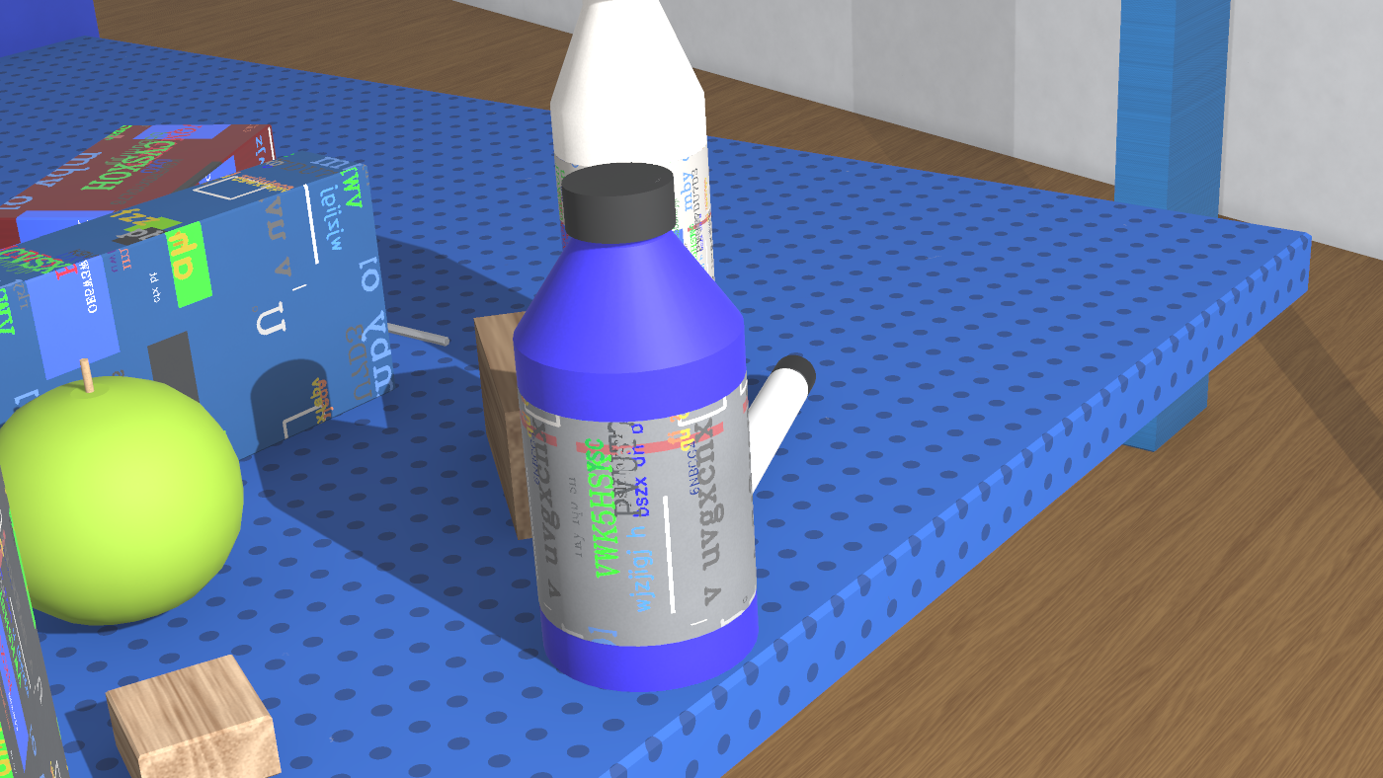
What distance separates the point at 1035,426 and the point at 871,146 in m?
3.233

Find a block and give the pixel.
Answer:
(195, 725)

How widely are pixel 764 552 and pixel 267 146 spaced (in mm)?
329

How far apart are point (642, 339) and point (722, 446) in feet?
0.133

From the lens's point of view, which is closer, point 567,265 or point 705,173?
point 567,265

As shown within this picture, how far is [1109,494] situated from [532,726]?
1.985m

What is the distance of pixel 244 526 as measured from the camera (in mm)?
644

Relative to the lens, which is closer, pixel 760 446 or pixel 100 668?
pixel 100 668

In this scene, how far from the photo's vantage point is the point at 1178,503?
2.393 m

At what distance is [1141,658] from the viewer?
2.071 meters

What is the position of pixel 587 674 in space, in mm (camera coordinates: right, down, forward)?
(-29, 81, 541)

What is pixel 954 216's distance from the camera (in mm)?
896

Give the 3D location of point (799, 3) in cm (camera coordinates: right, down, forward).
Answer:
(23.5, -83.6, 414.7)

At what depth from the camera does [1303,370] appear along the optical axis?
8.990 ft

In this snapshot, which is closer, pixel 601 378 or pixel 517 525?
pixel 601 378

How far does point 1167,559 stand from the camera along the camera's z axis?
7.430 feet

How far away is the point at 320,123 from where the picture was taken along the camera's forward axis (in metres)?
1.108

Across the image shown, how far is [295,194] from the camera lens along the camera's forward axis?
684 mm
